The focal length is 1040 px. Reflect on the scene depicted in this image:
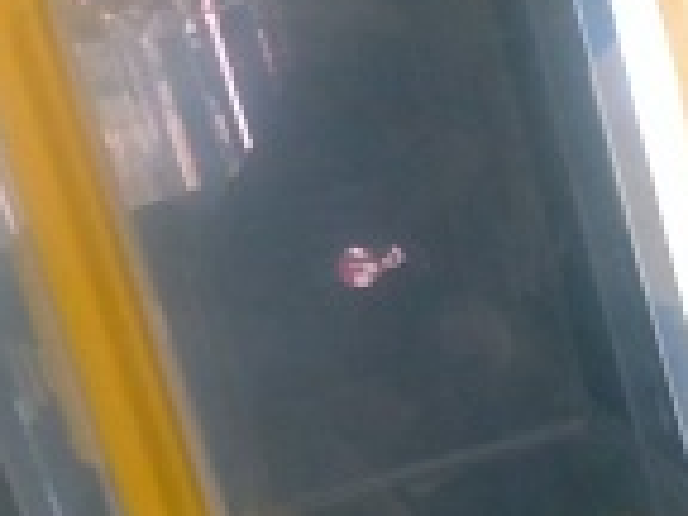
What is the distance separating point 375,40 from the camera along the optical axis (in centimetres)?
15.4

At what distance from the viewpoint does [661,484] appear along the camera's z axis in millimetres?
162

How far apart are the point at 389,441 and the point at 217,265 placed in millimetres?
39

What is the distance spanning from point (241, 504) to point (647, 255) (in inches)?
2.86

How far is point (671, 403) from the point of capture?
0.156 m

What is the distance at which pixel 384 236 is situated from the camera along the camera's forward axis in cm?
15.9

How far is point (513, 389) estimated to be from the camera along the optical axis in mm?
162

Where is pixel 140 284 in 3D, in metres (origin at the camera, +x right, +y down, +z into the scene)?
(-0.032, 0.004, 0.159)

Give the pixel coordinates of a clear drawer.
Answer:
[403,231]

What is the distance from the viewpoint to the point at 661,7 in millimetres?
149

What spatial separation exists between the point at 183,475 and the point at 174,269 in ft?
0.109

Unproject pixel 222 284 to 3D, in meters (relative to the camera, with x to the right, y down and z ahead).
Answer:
(-0.019, 0.004, 0.160)

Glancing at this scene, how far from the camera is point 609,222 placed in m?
0.156

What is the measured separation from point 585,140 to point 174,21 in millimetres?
63

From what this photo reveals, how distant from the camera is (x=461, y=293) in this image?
160 millimetres
